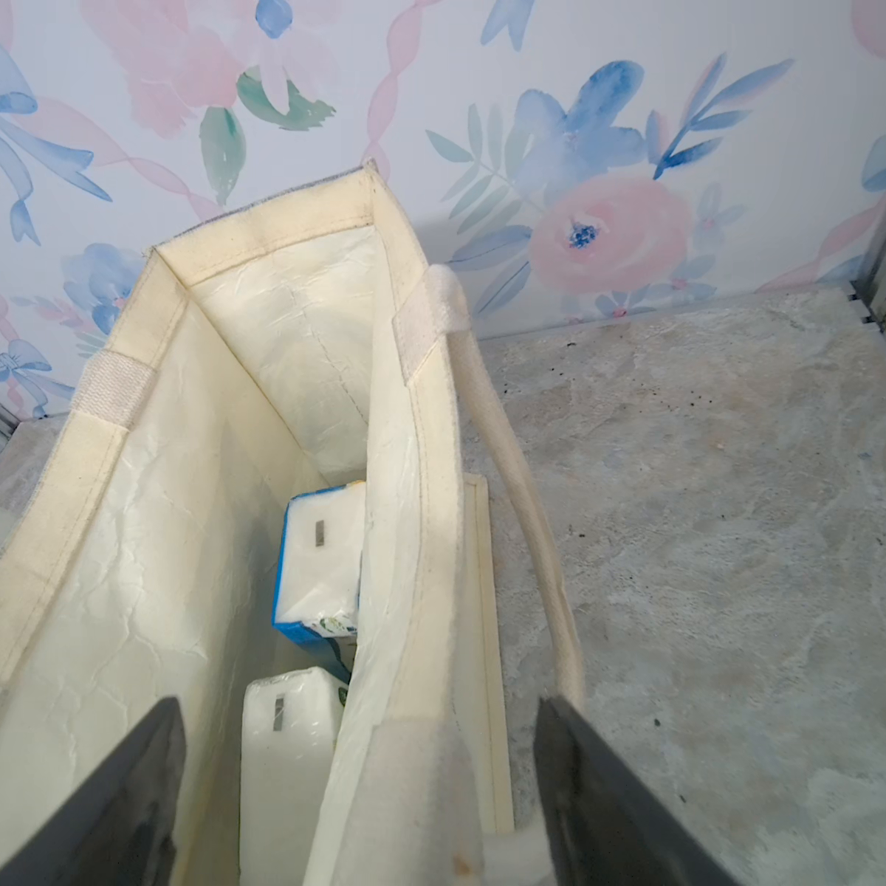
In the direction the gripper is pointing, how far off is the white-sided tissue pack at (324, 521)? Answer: Still 221 millimeters.
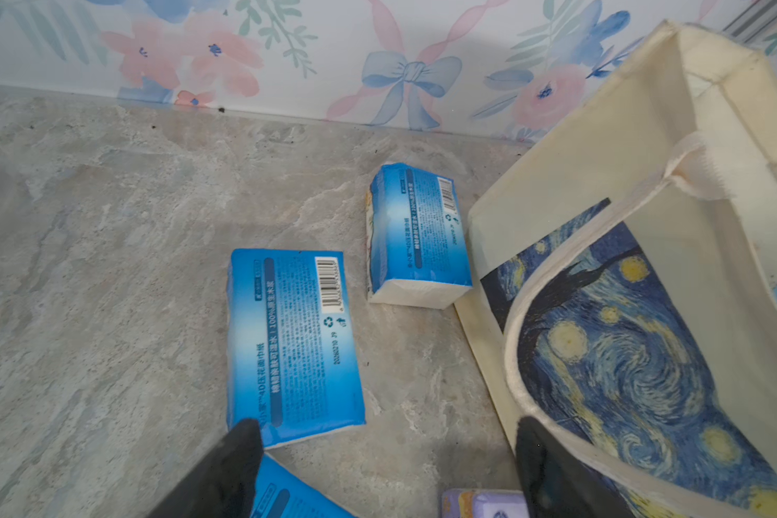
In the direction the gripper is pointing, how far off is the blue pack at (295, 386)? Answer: Still 105 millimeters.
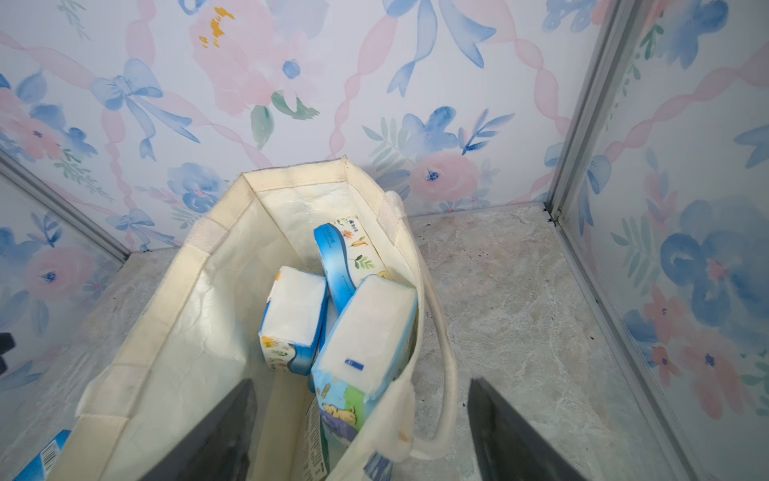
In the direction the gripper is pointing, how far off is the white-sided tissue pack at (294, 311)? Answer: Still 193 millimeters.
